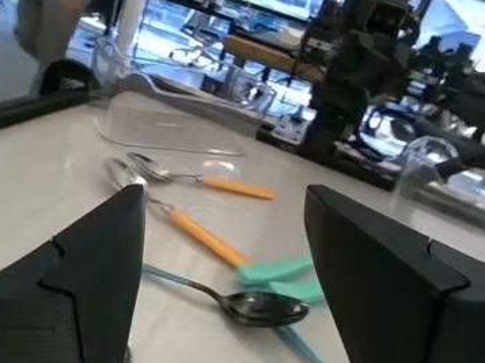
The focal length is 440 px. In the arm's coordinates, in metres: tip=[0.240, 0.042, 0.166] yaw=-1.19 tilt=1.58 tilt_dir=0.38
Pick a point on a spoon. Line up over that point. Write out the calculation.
Spoon: pixel (257, 309)
Going straight down, the gripper lands: below the image
Error right in the image ≈ 0.094 m
Error up in the image ≈ 0.166 m
Image right, in the arm's axes = (cos(yaw), sin(yaw)) = (cos(-1.19), sin(-1.19)) = (0.372, -0.928)
Image up, in the arm's axes = (-sin(yaw), cos(yaw)) = (0.928, 0.372)
Move = error right × image right + error up × image up = 0.094 × (0.372, -0.928) + 0.166 × (0.928, 0.372) = (0.189, -0.025) m
Target = tip + move = (0.240, 0.042) + (0.189, -0.025) = (0.429, 0.017) m
Distance to move = √(0.189² + (-0.025)²) = 0.191 m
Lined up before the move (within 0.02 m)? 0.191 ≥ 0.02, so no
